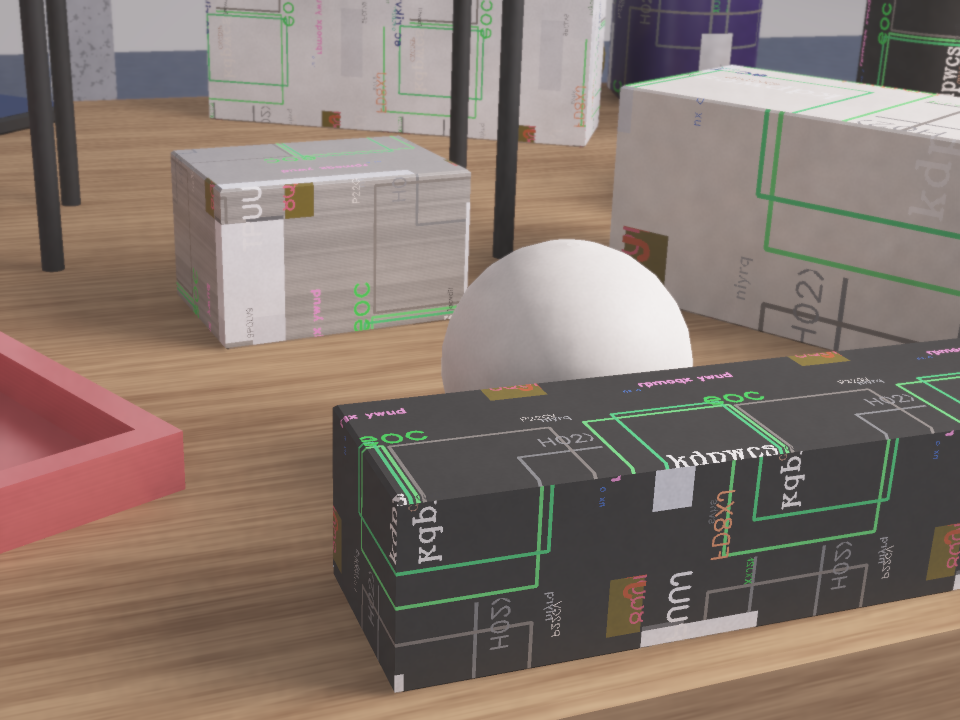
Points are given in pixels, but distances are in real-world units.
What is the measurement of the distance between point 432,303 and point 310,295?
40 mm

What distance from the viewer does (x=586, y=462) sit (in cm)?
23.6

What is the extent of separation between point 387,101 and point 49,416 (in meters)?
0.380

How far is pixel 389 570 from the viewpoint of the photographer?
0.228 m

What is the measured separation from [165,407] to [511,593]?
0.475ft

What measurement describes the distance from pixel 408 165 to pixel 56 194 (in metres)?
0.123

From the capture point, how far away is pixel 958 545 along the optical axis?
0.268 m

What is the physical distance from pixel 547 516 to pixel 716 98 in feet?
0.711

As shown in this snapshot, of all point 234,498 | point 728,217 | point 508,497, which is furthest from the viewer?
point 728,217

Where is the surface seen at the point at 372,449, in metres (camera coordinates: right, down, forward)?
(-0.019, 0.016, 0.238)

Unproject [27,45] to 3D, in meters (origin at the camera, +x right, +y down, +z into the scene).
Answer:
(-0.142, -0.099, 0.423)

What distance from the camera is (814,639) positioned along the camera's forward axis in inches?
10.04

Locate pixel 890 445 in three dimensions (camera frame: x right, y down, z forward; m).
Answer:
(0.077, 0.016, 0.253)

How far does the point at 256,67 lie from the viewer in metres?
0.682

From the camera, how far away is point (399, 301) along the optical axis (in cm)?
40.7

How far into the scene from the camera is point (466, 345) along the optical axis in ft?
0.949

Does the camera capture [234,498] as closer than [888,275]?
Yes

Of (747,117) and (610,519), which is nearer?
(610,519)

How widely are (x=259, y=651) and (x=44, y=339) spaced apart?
179 millimetres

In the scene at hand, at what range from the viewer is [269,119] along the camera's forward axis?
2.265ft

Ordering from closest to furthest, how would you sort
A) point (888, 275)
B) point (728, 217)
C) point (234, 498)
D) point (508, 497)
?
point (508, 497), point (234, 498), point (888, 275), point (728, 217)

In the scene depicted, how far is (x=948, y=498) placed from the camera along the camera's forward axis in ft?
0.863
